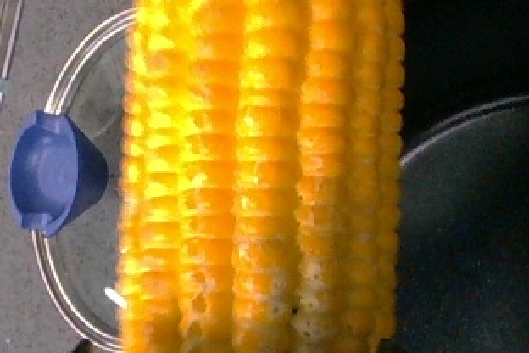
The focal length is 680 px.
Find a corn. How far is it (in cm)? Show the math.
Position in the image: (260, 218)
Edge pixels: (121, 246), (394, 255)
Apparent size = √((394 − 121)² + (255 − 246)²) = 273 px
True size ≈ 4.4 cm
Depth = focal length × true size / apparent size = 680 × 4.4 / 273 = 11.0 cm
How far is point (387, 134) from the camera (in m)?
0.109
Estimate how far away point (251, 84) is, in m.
0.103
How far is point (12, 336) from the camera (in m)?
0.415
